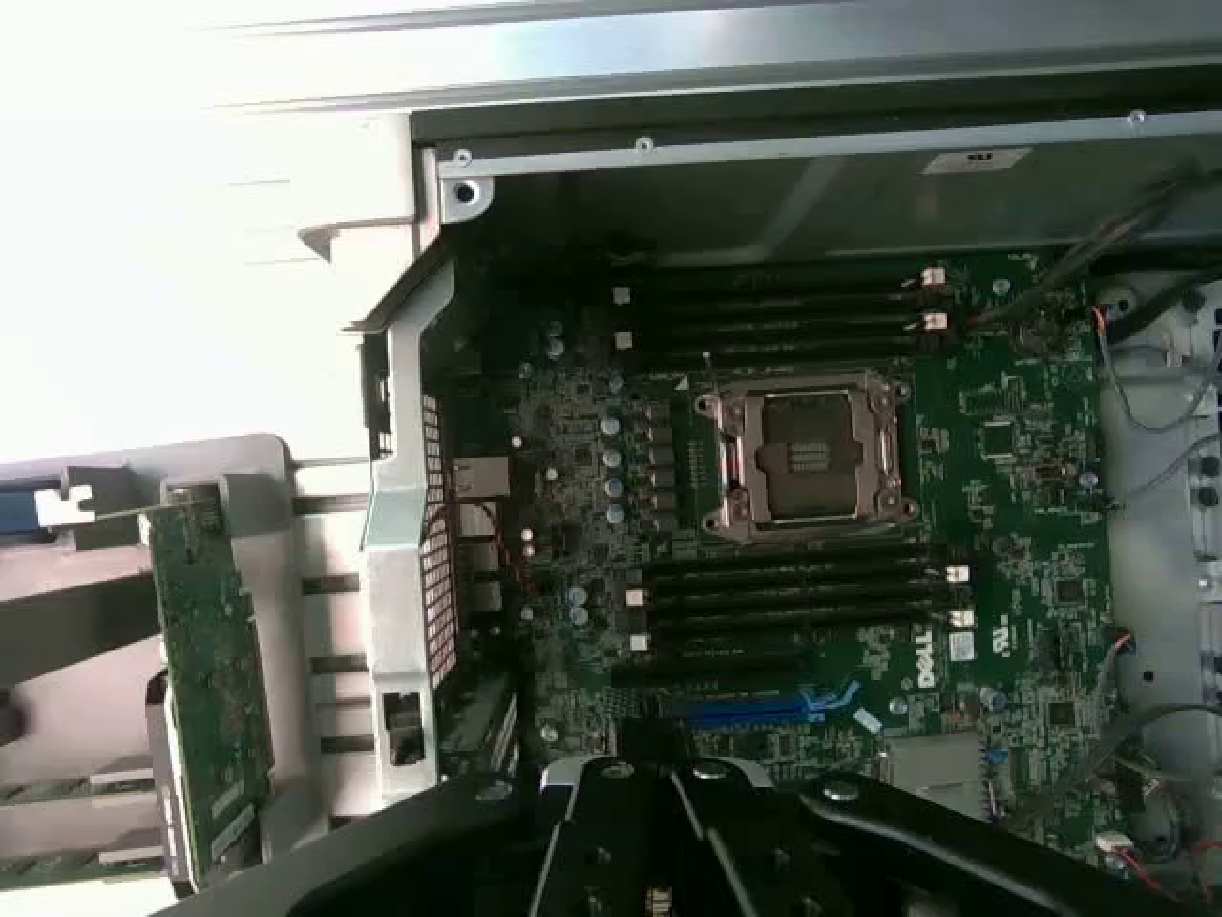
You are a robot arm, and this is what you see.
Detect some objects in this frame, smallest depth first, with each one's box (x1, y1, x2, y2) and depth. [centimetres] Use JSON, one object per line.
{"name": "green circuit board card", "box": [141, 502, 273, 885], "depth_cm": 31.1}
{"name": "green computer motherboard", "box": [441, 254, 1111, 820], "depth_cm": 35.5}
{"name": "green circuit board card", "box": [0, 852, 164, 892], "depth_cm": 35.9}

